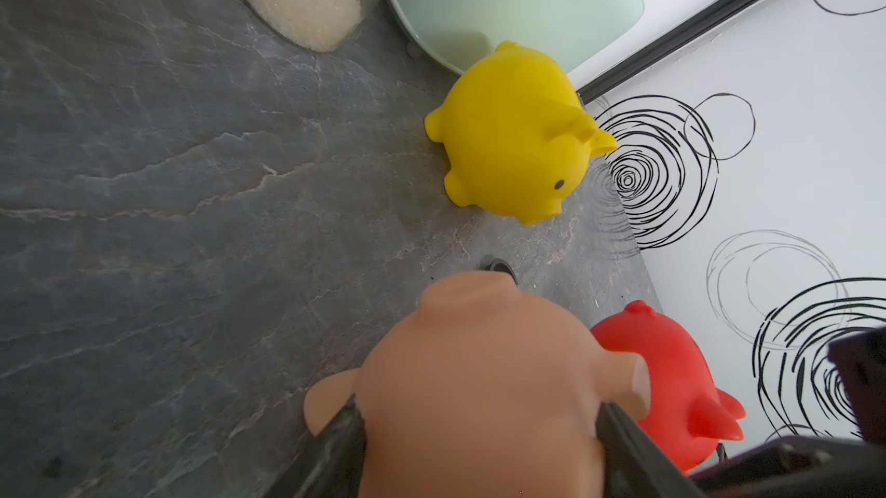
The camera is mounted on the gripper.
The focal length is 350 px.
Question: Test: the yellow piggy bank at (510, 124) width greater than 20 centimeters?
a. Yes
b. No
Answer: b

